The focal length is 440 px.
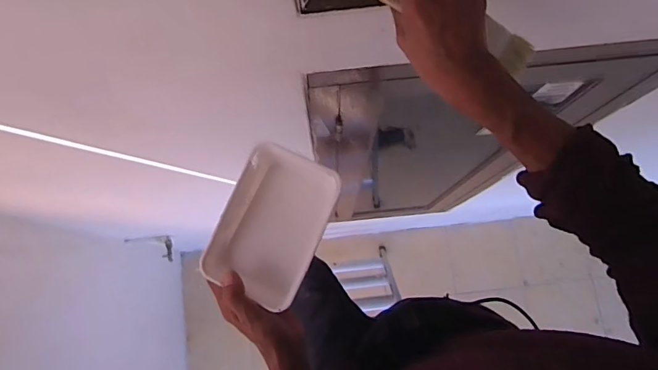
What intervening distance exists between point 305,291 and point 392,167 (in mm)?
2047

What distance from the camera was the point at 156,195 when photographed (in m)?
1.94

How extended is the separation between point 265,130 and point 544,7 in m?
0.48

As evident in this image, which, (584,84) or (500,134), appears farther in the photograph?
(584,84)

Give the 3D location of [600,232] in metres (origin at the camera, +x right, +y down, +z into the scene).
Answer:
(0.247, 0.043, 0.401)

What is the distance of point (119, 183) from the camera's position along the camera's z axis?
181.8 cm

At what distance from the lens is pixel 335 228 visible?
9.026 feet

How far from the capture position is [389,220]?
9.038 feet

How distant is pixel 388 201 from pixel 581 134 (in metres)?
2.44

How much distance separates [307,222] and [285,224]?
29mm

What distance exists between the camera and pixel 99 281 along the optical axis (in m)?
1.76

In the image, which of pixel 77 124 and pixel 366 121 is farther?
pixel 366 121

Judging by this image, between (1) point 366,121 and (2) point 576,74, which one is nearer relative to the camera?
(2) point 576,74

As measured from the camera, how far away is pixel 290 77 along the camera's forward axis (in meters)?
0.69

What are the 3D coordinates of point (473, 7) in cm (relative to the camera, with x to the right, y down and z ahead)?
(12.3, -15.1, 37.5)

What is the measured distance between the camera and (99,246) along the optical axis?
1.78 meters

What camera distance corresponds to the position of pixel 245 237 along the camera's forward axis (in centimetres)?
53.1

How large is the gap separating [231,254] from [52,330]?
1.40 meters

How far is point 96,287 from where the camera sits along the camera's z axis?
174.8 cm

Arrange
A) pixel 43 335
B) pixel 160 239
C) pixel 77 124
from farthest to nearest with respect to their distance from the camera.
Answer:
pixel 160 239 > pixel 43 335 > pixel 77 124

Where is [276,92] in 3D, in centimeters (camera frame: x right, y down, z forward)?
(-8.5, -14.9, 70.7)

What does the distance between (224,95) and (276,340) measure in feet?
1.31

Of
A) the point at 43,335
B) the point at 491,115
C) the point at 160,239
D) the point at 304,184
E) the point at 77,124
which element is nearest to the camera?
the point at 491,115
